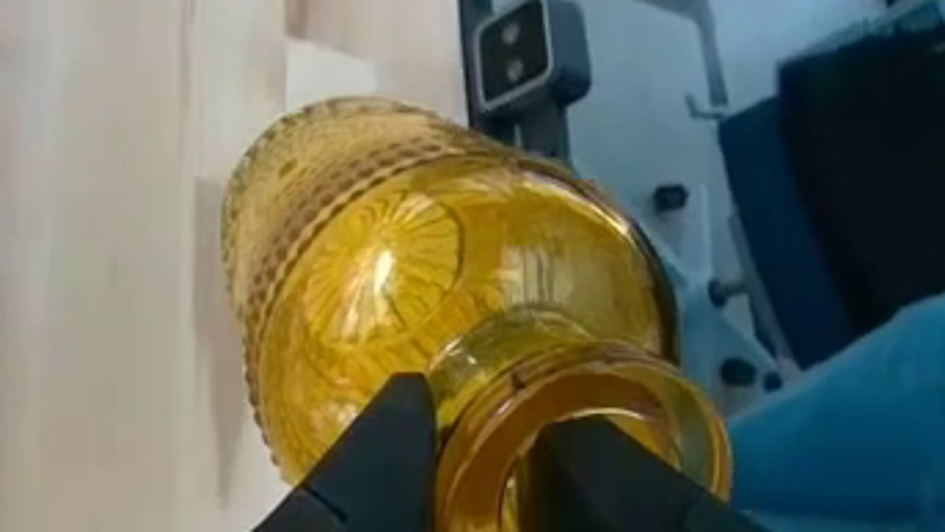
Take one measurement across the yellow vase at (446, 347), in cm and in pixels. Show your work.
True size ≈ 6.0 cm
Opposite edges: (280, 467), (628, 218)
Size in the image = √((628 − 280)² + (467 − 218)²) = 428 px
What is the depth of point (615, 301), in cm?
11.9
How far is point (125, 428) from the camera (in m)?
0.286
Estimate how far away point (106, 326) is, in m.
0.292
